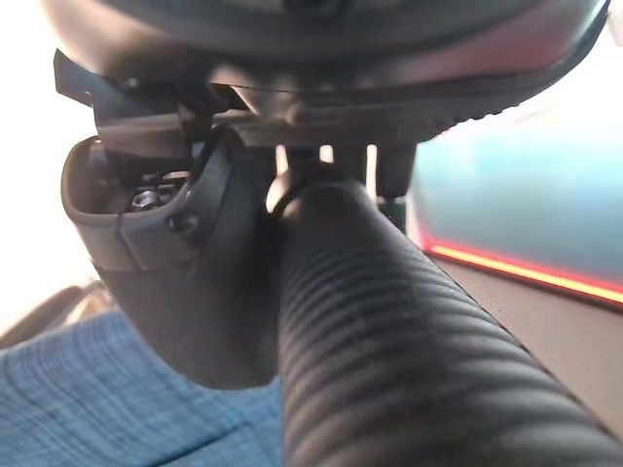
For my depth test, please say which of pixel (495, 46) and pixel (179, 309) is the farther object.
pixel (179, 309)

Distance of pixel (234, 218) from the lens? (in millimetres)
65 millimetres

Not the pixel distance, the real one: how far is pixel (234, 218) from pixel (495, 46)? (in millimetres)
56 millimetres

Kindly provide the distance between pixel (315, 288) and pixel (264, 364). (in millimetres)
35 millimetres

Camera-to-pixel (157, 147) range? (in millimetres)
58 millimetres

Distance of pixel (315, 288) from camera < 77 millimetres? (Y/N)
Y

